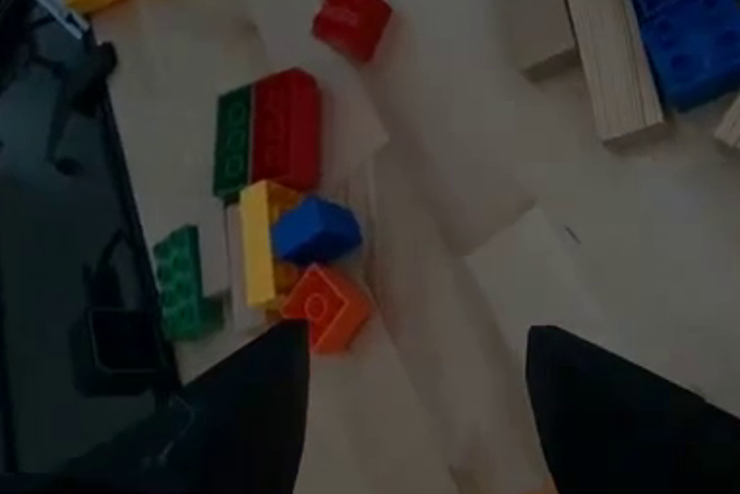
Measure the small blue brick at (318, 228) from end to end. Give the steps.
Physical size ≈ 4.3 cm
Opposite edges: (274, 251), (350, 213)
Size in the image = sqrt((350 - 274)^2 + (251 - 213)^2) = 85 px
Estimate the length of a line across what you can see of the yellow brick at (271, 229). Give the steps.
Physical size ≈ 6.6 cm
Opposite edges: (271, 183), (271, 308)
Size in the image = 308 - 183 = 125 px
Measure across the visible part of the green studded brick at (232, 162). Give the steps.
Physical size ≈ 6.8 cm
Opposite edges: (230, 202), (236, 90)
Size in the image = sqrt((236 - 230)^2 + (202 - 90)^2) = 112 px
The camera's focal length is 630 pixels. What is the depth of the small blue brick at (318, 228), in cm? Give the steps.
Depth = focal length * physical size / size in the image = 630 * 4.3 / 85 = 31.9 cm
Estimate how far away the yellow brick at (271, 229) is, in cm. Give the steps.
Depth = focal length * physical size / size in the image = 630 * 6.6 / 125 = 33.3 cm
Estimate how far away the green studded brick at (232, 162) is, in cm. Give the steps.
Depth = focal length * physical size / size in the image = 630 * 6.8 / 112 = 38.2 cm
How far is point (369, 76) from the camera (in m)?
0.343
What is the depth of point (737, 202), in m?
0.226
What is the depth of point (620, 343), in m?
0.241
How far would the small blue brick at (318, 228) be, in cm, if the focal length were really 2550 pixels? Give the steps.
Depth = focal length * physical size / size in the image = 2550 * 4.3 / 85 = 129.0 cm
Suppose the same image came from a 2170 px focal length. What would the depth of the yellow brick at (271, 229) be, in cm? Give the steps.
Depth = focal length * physical size / size in the image = 2170 * 6.6 / 125 = 114.6 cm
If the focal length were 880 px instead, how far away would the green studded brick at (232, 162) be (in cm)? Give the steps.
Depth = focal length * physical size / size in the image = 880 * 6.8 / 112 = 53.4 cm
